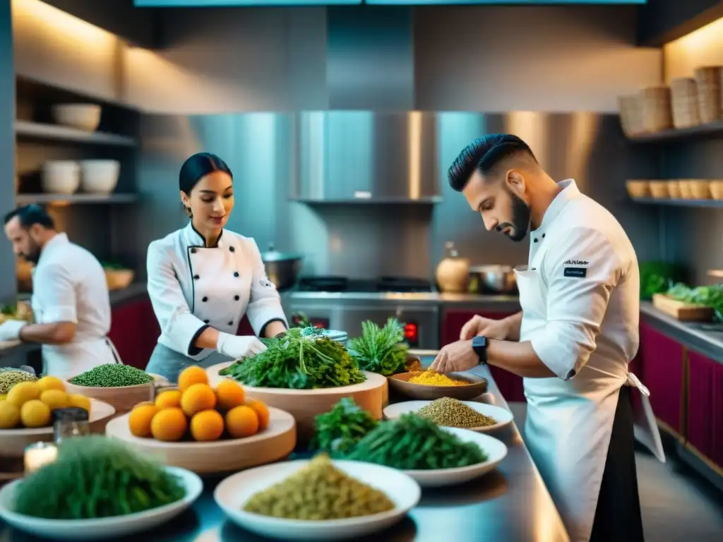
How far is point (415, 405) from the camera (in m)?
2.49
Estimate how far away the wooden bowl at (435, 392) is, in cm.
267.4
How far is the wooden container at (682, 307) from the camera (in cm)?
516.8
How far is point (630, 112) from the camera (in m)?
6.12
